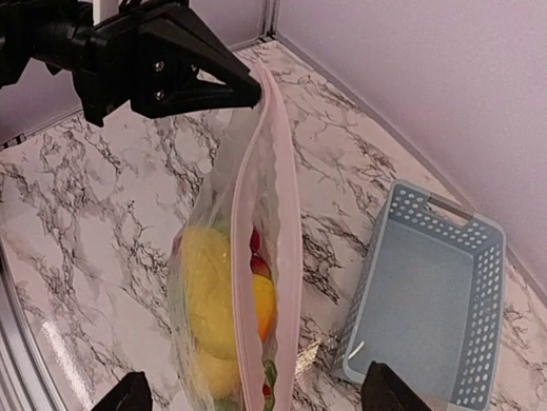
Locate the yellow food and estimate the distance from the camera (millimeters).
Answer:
(204,272), 256 millimeters

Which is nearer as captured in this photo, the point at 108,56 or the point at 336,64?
the point at 108,56

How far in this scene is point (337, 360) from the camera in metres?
0.406

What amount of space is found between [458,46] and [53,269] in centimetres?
72.5

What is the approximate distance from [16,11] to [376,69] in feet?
2.122

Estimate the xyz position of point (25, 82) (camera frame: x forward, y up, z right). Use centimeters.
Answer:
(56.5, 24.2, -48.0)

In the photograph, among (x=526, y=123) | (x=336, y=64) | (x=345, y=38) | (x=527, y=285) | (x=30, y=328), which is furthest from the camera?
(x=336, y=64)

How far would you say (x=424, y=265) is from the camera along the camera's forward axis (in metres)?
0.538

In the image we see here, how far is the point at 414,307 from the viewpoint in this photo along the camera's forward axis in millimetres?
497

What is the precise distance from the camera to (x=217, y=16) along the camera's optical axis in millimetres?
750

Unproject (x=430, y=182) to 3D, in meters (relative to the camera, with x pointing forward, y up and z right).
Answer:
(0.635, 0.042, 0.294)

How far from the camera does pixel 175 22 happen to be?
0.643 ft

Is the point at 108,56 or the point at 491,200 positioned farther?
the point at 491,200

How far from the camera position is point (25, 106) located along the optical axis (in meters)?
0.598

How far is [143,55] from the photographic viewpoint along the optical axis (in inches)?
7.60

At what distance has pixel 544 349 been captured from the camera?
480 mm

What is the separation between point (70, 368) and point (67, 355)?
1.7 centimetres

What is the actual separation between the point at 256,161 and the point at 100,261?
381 millimetres
